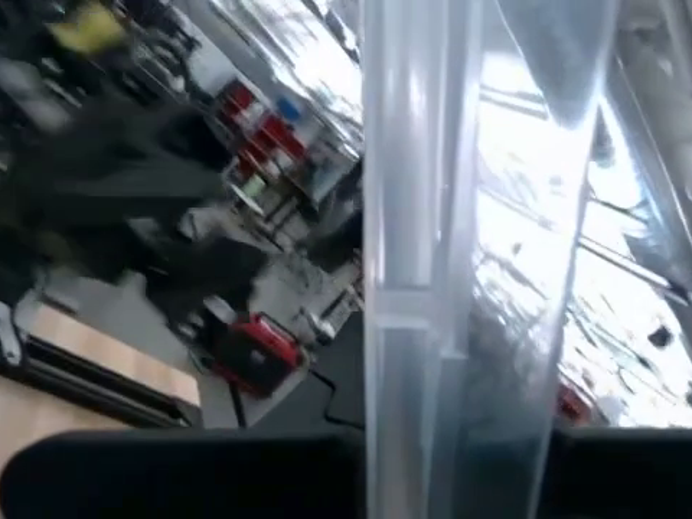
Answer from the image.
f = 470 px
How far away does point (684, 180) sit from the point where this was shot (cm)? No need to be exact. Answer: 318 cm
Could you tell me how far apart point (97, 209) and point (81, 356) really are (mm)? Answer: 556 mm
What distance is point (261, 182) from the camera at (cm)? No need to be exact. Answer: 477 cm
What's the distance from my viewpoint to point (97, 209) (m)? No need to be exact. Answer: 0.21 m
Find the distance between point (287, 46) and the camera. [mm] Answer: 4459 mm
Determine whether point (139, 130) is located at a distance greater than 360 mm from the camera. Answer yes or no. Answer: No
